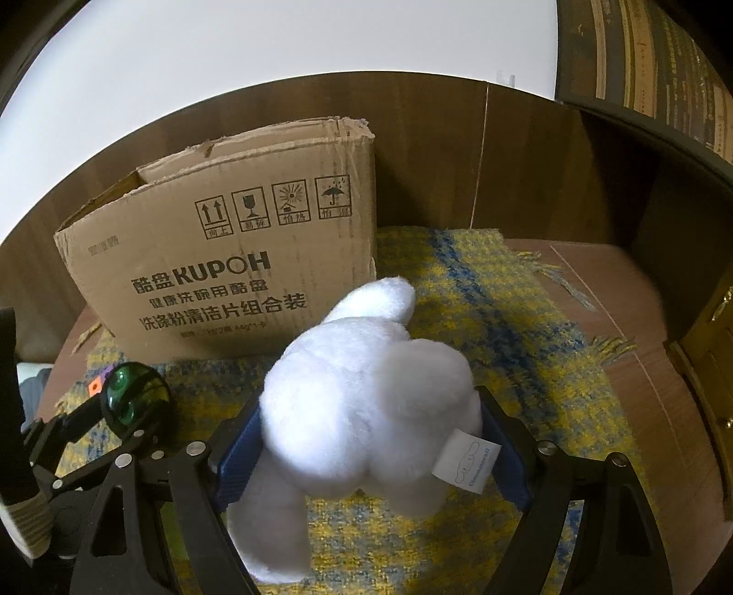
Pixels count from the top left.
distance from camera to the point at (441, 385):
0.08 meters.
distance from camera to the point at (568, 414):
0.16 meters.
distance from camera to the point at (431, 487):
0.08 meters.
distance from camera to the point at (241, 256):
0.15 meters.
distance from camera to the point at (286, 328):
0.19 meters.
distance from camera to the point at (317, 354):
0.10 meters.
